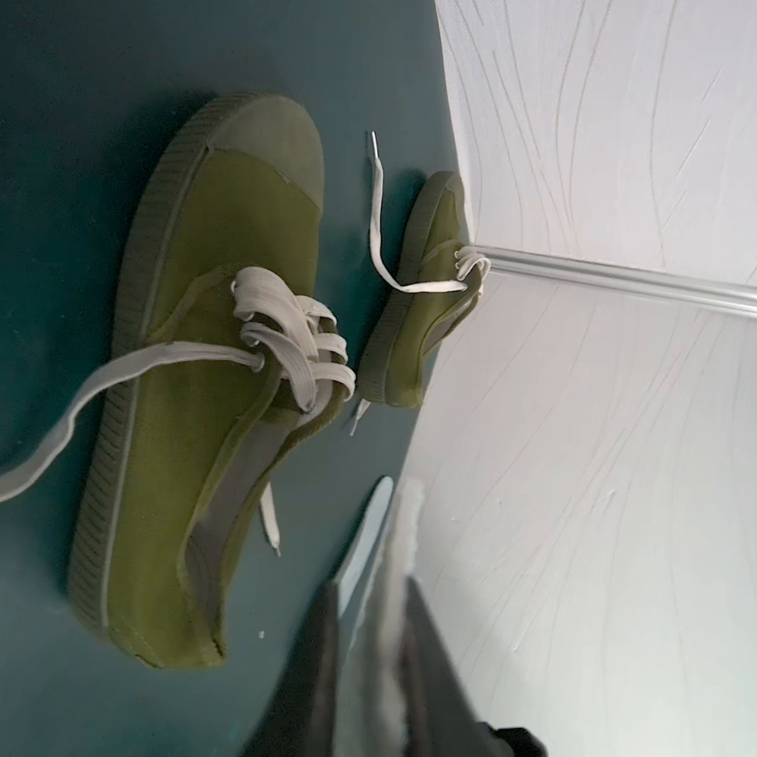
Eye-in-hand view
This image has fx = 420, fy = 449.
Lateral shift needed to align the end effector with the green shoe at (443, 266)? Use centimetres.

Right 7.7 centimetres.

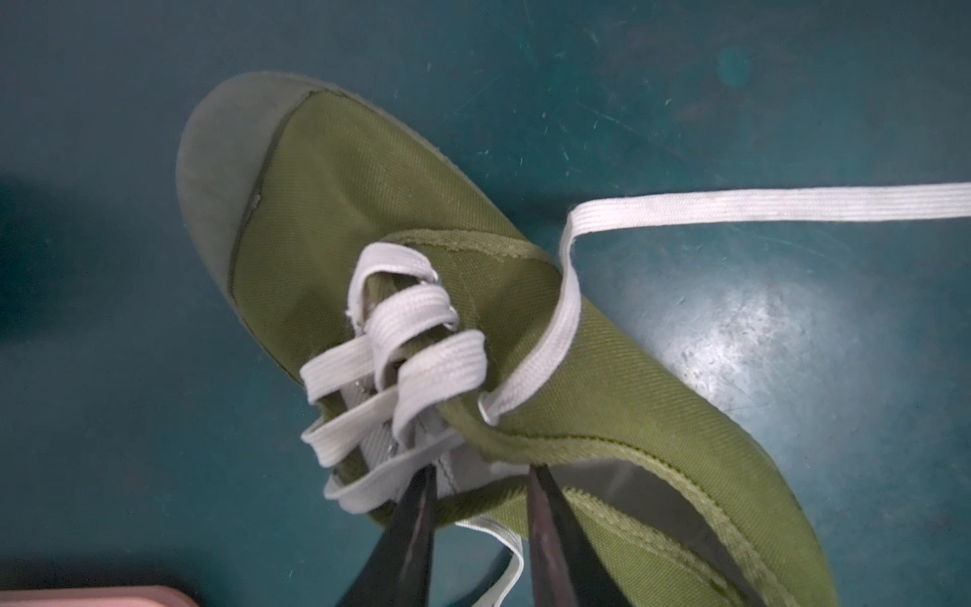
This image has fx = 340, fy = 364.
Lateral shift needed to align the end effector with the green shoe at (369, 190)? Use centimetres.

Left 4.2 centimetres.

